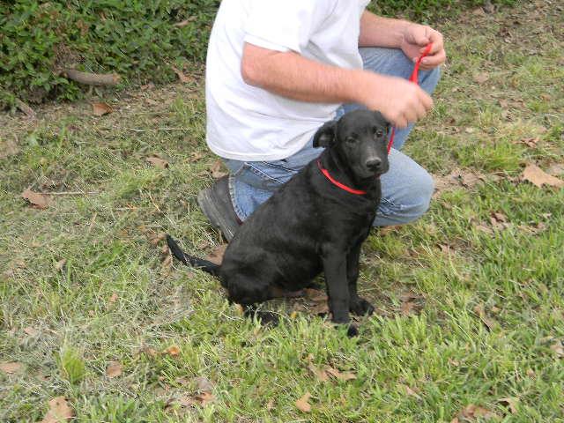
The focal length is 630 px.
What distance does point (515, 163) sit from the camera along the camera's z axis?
4.29 m

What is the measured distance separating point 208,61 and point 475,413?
7.42ft

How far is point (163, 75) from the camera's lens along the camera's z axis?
19.5 feet

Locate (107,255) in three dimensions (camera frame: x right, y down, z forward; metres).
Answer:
(-1.05, 0.26, 3.77)

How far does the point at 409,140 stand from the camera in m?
4.92

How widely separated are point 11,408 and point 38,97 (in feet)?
11.3

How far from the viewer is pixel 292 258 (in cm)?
316

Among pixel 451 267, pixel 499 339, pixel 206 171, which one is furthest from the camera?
pixel 206 171

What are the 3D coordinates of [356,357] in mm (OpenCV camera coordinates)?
(337, 659, 2840)

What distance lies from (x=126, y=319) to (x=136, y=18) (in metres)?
3.41

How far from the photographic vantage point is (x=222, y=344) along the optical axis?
3029 millimetres

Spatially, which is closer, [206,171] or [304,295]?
[304,295]

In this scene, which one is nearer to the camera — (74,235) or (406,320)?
(406,320)

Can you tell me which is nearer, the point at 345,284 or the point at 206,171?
the point at 345,284

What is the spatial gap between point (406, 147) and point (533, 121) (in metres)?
1.10

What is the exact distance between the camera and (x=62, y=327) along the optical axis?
10.5ft

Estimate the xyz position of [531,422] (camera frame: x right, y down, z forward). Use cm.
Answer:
(96, 81, 241)

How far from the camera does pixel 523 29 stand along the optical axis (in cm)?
721

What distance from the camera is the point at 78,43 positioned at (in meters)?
5.38

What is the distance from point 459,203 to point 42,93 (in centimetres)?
366

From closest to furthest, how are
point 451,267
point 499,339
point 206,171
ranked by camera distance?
point 499,339
point 451,267
point 206,171

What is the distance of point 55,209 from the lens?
13.9 ft

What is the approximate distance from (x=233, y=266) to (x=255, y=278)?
0.13 metres
